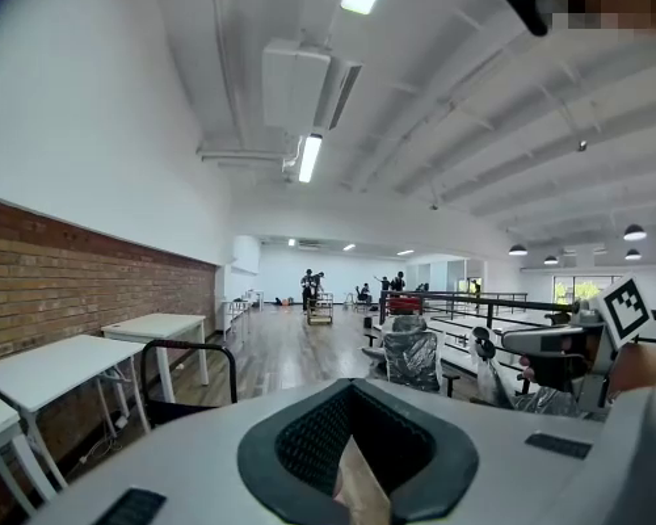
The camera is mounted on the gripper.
Between the spot at (x=343, y=277) and the spot at (x=404, y=194), which is nearer the lens? Answer in JSON. Answer: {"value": "spot at (x=404, y=194)"}
Camera distance of the spot at (x=185, y=340)? I need it in m. Answer in JSON. Answer: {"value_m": 2.36}
Camera distance of the spot at (x=438, y=260)? I need it in m. Answer in JSON. Answer: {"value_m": 5.12}
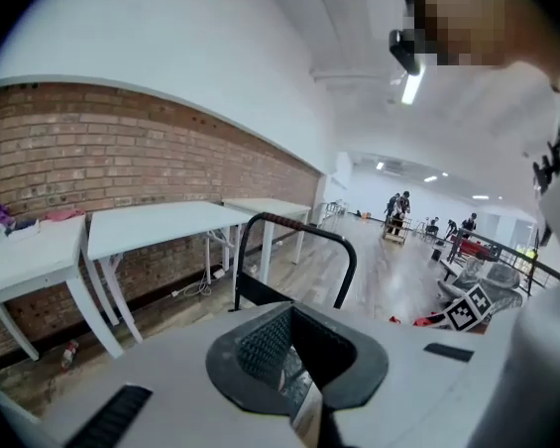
Between the spot at (x=398, y=247) and the spot at (x=157, y=278), which is nearer the lens? Answer in JSON. Answer: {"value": "spot at (x=157, y=278)"}
Camera distance of the spot at (x=214, y=195)? I need it in m. Answer in JSON. Answer: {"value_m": 1.27}
Camera distance of the spot at (x=269, y=189)? I need it in m. Answer in JSON. Answer: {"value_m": 1.95}
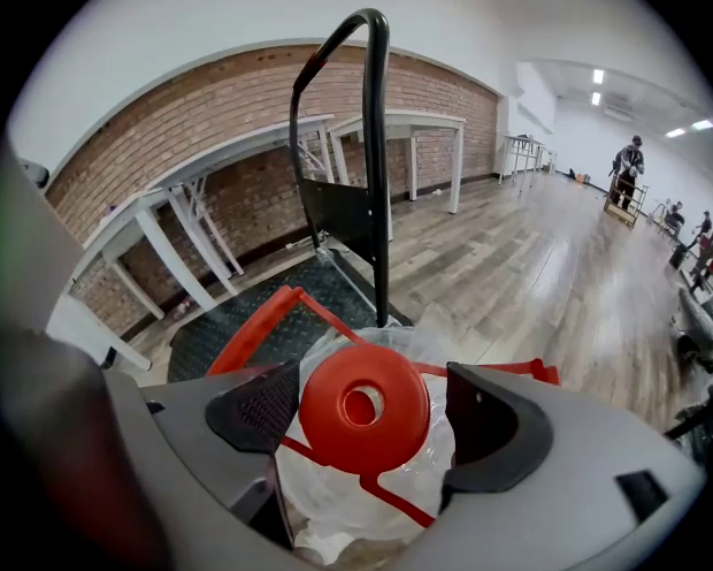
Between the spot at (x=416, y=319) and the spot at (x=449, y=160), which is nearer the lens? Answer in JSON. Answer: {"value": "spot at (x=416, y=319)"}
Camera distance of the spot at (x=511, y=184)? I need it in m. Answer in JSON. Answer: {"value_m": 1.88}
Camera distance of the spot at (x=346, y=404)? I need it in m. Answer in JSON. Answer: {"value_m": 0.08}
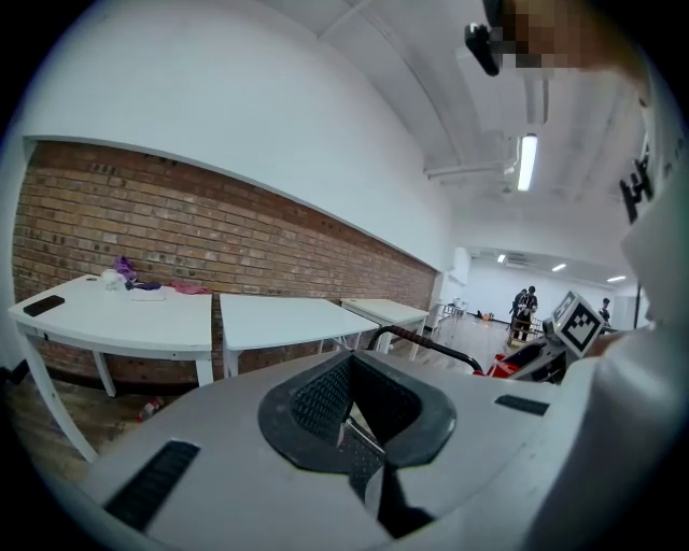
Between the spot at (x=407, y=307) and the spot at (x=473, y=336), which is nearer the lens? Answer in JSON. Answer: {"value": "spot at (x=407, y=307)"}
Camera distance of the spot at (x=421, y=288)? I need it in m. Answer in JSON. Answer: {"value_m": 2.92}
Camera distance of the spot at (x=479, y=274)? I need it in m. Answer in JSON. Answer: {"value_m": 5.03}
